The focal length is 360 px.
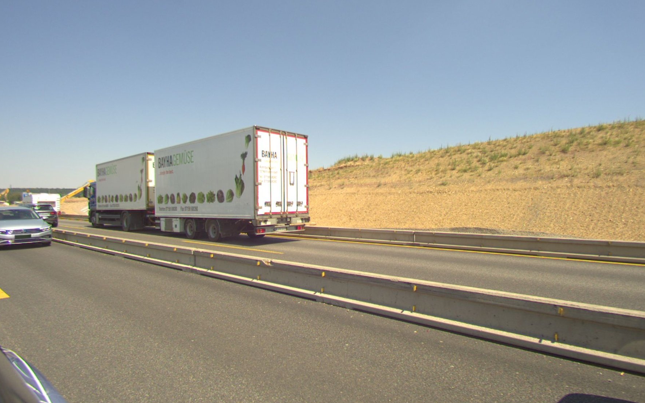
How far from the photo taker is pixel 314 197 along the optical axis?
13.4m

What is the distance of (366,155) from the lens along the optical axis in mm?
71828

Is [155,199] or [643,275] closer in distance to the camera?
[643,275]

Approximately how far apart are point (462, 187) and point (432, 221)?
21.2 feet

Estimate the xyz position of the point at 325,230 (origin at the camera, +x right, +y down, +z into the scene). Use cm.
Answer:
(14, 113, 1475)

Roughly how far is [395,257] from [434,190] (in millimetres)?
33397

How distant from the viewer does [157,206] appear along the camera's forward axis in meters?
17.8

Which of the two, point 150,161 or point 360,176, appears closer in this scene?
point 150,161

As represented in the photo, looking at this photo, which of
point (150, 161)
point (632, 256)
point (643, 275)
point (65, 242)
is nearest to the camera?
point (643, 275)

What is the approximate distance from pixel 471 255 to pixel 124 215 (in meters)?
20.1

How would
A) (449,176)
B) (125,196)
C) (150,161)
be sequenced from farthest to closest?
(449,176), (125,196), (150,161)

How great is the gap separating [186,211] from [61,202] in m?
29.5

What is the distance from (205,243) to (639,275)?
12635 millimetres

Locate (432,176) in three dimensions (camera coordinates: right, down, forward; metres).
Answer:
(14.86, -3.30, 48.87)

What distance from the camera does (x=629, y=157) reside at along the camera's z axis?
36087 mm

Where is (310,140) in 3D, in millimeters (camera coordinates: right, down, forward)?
(-447, -2181, 13238)

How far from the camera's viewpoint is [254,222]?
13669mm

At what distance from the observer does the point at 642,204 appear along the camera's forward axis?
1073 inches

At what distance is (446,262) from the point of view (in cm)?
892

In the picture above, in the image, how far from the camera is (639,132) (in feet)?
129

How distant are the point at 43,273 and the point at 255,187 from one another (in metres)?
6.05

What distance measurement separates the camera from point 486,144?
51.0 metres

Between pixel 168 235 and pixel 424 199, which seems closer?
pixel 168 235
